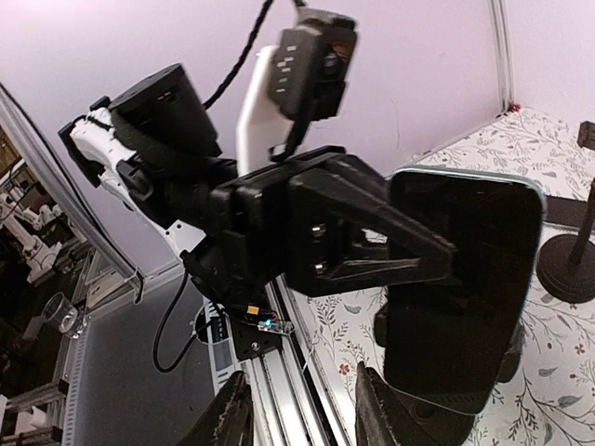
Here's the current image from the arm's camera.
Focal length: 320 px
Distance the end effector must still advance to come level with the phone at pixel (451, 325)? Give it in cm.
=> 4.2 cm.
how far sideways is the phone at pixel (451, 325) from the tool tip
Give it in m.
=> Something like 0.075 m right.
